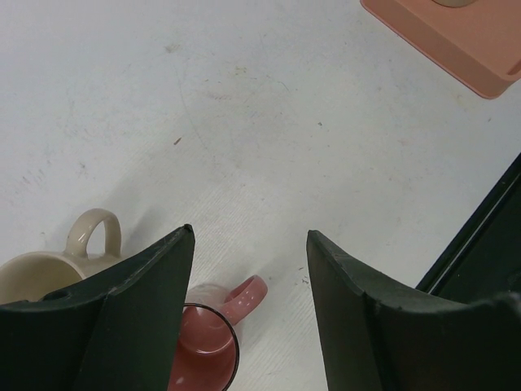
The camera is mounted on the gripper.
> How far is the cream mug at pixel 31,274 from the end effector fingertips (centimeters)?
About 23.7cm
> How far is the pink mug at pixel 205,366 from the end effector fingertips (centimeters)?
About 25.5cm
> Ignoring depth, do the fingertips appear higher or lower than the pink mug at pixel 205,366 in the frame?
Higher
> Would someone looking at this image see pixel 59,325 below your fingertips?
Yes
